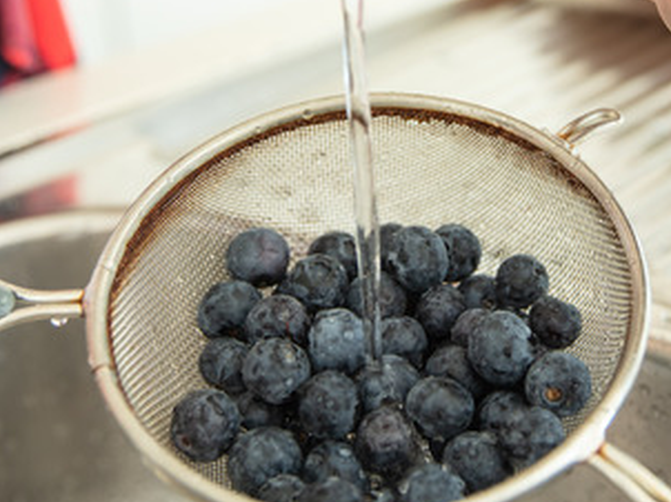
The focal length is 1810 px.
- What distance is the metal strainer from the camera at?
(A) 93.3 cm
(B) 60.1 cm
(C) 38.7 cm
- (B) 60.1 cm
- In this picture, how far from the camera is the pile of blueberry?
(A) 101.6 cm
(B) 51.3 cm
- (B) 51.3 cm
